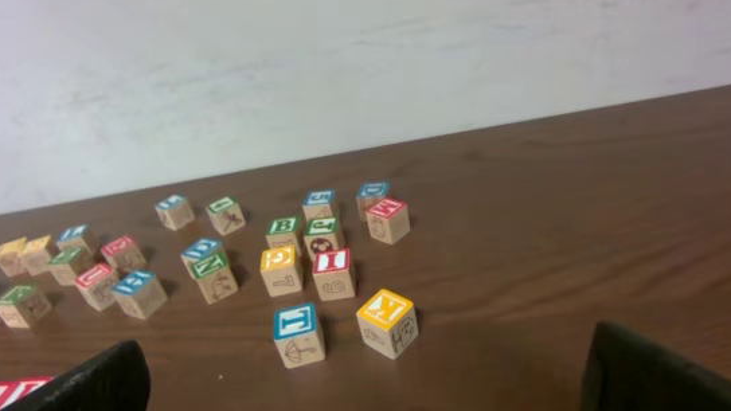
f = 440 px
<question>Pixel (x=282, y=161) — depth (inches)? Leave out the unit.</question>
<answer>25.2</answer>
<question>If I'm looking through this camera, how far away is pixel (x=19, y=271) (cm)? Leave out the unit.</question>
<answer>49.8</answer>
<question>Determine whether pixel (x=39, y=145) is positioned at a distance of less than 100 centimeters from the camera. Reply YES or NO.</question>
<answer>YES</answer>
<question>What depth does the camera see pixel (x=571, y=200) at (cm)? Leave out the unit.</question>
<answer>42.6</answer>
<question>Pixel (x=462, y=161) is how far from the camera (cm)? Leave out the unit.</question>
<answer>53.8</answer>
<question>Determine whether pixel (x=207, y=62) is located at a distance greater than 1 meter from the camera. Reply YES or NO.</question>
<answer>NO</answer>
